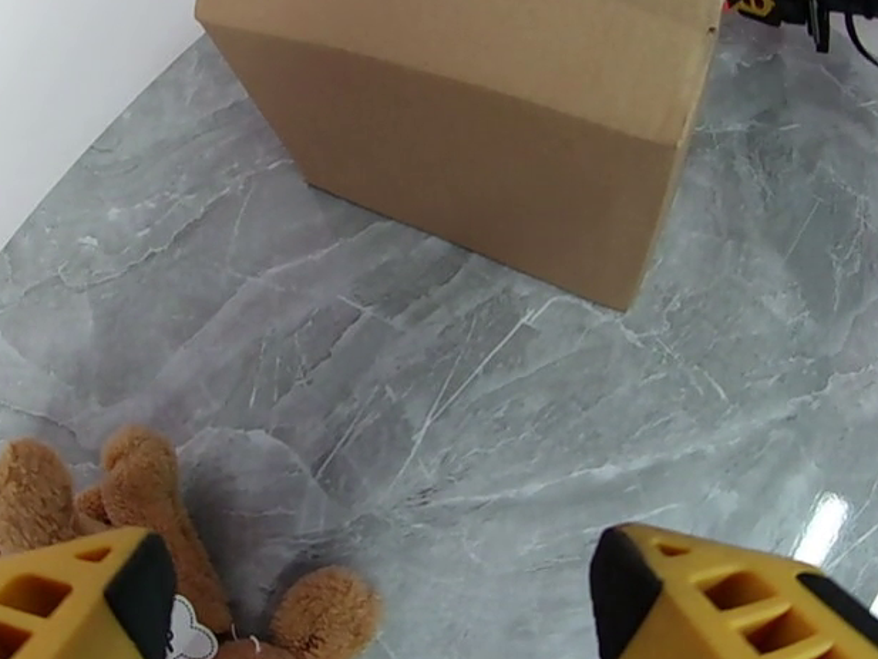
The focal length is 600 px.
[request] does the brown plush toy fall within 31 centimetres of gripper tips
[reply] Yes.
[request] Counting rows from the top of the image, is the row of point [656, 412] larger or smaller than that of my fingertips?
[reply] Smaller.
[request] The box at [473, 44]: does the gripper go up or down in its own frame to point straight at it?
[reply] Up.
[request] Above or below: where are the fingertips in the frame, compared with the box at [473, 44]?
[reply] Below.
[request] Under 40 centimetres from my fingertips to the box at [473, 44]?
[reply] Yes.
